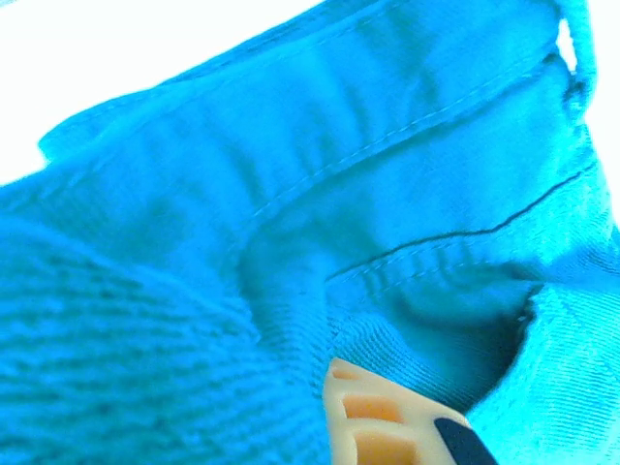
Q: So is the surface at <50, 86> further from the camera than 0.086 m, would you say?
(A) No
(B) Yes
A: B
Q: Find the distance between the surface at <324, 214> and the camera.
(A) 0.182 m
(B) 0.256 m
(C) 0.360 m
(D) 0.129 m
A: D
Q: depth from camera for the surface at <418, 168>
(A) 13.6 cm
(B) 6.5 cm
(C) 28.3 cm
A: A
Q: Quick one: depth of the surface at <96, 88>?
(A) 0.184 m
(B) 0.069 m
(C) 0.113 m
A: C
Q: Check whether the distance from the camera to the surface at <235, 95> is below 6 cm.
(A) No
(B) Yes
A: A
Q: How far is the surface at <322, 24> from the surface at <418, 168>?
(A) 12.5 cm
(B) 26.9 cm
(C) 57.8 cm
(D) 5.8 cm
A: D
